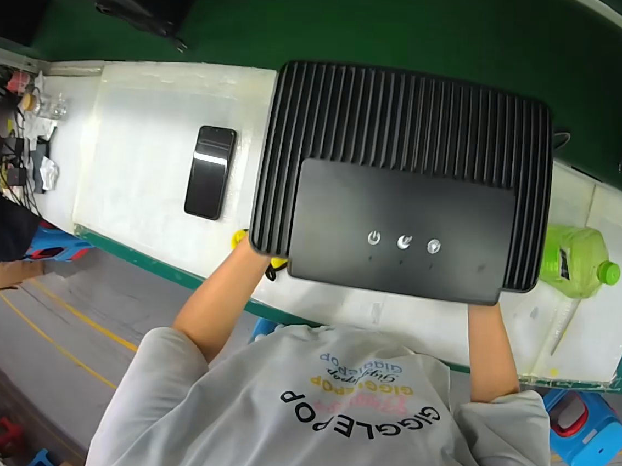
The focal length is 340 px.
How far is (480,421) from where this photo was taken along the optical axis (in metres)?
0.29

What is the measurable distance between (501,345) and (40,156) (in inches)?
42.68

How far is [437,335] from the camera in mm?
562

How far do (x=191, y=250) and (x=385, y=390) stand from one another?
0.45m

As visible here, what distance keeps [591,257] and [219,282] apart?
0.50 meters

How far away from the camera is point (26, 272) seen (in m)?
1.81

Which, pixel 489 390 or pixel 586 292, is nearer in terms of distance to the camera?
pixel 489 390

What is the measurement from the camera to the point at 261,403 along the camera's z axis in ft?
0.85

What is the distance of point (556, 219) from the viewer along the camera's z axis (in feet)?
1.55

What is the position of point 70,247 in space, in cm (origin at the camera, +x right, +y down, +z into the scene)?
(-134.5, 8.4, 152.4)

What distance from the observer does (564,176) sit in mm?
473

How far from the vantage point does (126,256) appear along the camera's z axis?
0.66 metres

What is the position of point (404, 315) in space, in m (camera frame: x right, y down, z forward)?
(0.165, 0.148, 0.572)

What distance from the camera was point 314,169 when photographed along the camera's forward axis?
0.20m

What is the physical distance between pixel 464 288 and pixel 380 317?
1.296ft

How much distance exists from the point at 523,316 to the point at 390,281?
0.49 m

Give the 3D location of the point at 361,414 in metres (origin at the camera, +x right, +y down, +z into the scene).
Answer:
(0.040, 0.153, 0.252)

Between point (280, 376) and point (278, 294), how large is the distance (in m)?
0.30

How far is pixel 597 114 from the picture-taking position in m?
0.52
